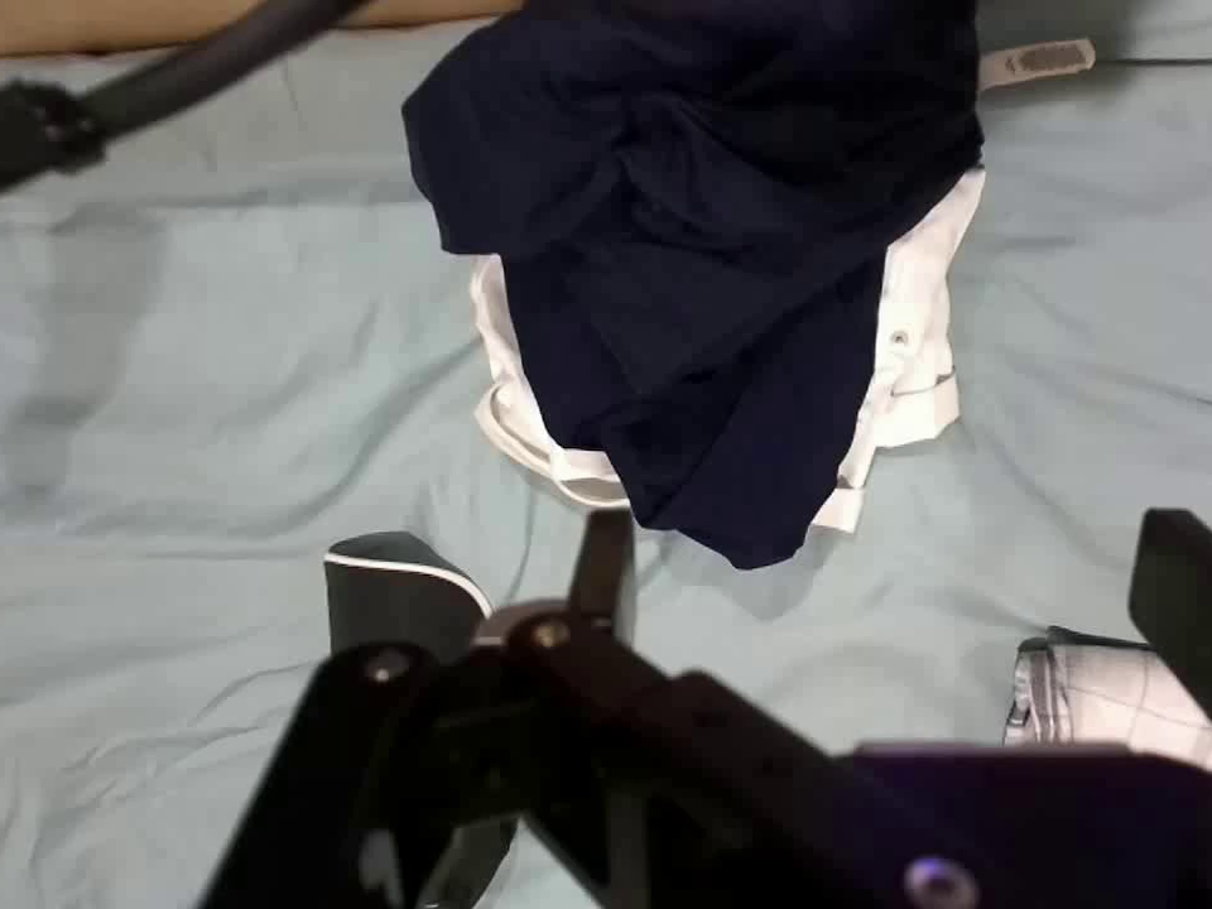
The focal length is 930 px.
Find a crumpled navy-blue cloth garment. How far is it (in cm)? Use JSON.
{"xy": [712, 292], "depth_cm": 43.8}
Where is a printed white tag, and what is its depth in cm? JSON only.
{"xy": [1040, 62], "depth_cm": 47.4}
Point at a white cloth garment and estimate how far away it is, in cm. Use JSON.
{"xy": [914, 333], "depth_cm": 49.5}
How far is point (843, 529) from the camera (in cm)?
56.2
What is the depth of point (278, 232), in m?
0.594
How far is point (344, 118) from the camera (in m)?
0.541
